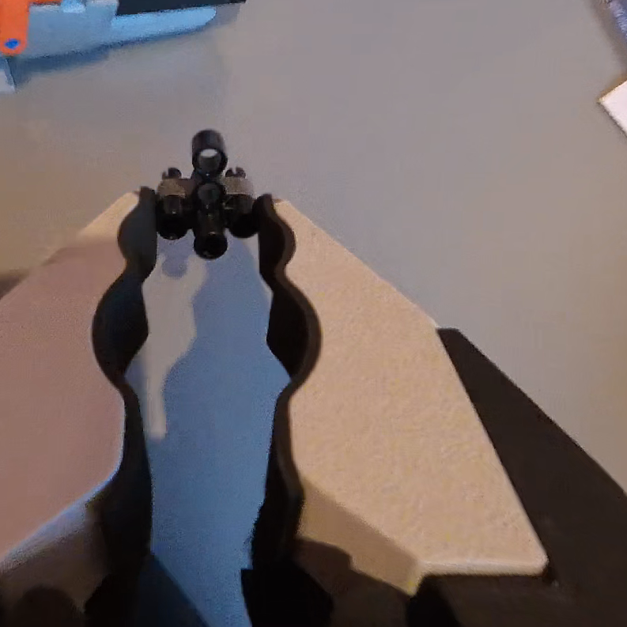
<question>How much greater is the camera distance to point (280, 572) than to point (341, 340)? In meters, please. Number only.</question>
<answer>0.078</answer>
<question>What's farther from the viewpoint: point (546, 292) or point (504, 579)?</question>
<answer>point (546, 292)</answer>
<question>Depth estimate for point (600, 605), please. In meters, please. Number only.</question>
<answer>0.068</answer>
